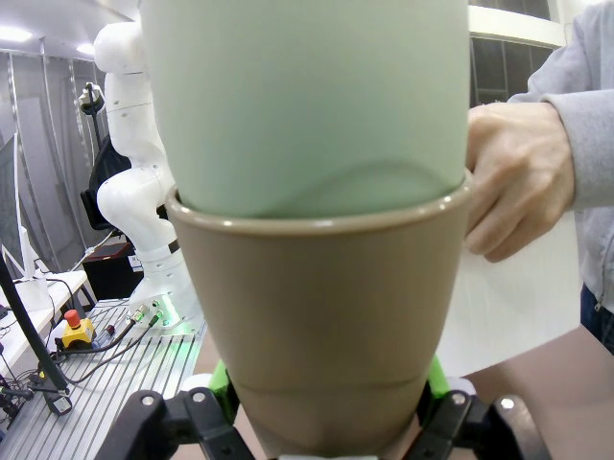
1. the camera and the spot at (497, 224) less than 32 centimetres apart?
Yes
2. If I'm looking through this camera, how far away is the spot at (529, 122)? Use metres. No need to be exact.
0.17
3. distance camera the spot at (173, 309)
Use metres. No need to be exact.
0.79
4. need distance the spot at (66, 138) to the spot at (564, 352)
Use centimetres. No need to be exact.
467
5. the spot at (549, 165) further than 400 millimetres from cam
No
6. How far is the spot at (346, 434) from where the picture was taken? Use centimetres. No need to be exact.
9
